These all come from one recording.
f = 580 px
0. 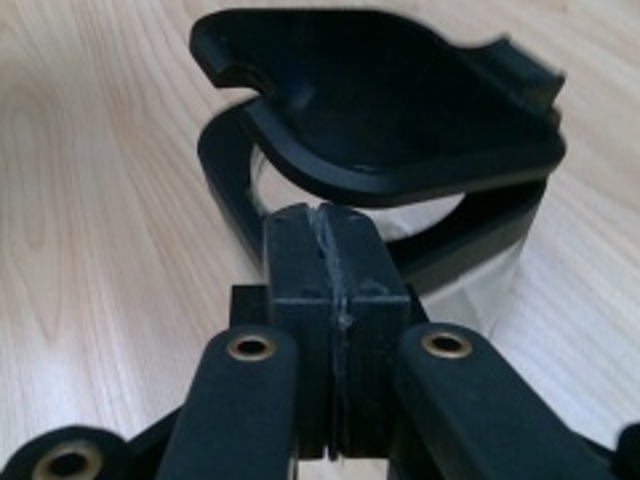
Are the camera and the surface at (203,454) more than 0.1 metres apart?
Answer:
No
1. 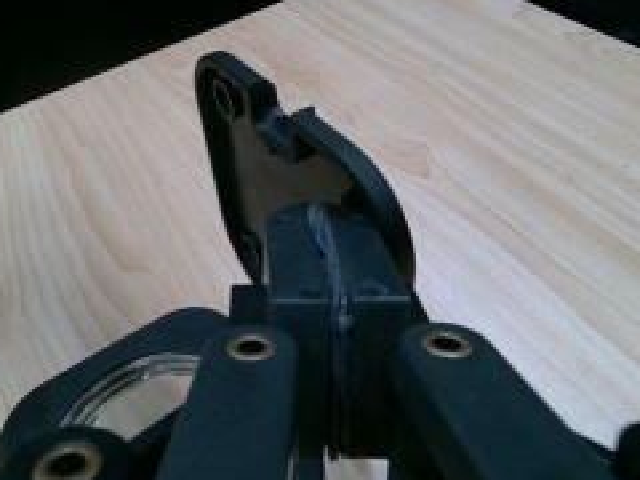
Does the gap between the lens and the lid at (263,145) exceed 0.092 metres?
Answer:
Yes
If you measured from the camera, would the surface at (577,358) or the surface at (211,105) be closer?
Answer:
The surface at (211,105)
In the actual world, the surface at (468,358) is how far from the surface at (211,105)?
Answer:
0.125 metres
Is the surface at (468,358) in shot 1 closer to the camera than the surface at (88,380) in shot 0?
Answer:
Yes
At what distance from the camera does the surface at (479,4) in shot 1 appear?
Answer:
0.455 metres
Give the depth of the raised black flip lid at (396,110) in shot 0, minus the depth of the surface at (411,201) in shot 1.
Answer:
-0.173 metres
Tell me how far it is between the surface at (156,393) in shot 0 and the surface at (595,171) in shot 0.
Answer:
0.195 metres
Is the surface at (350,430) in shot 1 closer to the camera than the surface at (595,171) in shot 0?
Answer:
Yes
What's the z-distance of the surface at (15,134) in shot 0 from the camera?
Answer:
0.287 metres
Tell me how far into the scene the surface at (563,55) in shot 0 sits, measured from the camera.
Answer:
0.295 metres
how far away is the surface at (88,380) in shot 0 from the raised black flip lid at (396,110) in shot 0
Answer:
0.145 metres
